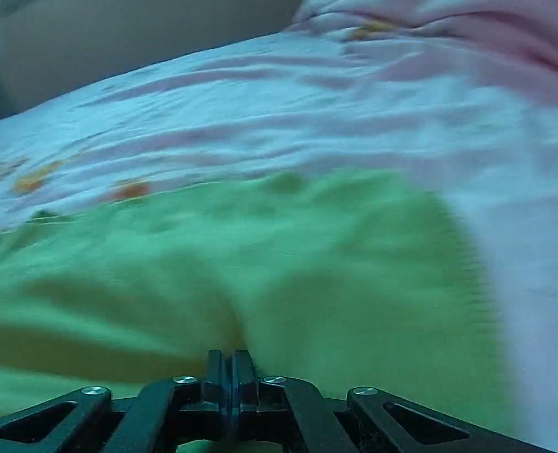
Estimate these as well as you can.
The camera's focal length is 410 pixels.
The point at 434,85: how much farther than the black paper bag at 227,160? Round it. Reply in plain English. I can't spot any black paper bag.
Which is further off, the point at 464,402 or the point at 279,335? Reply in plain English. Between the point at 464,402 and the point at 279,335, the object deeper in the scene is the point at 279,335.
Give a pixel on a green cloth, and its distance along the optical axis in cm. 175,278, 19 cm
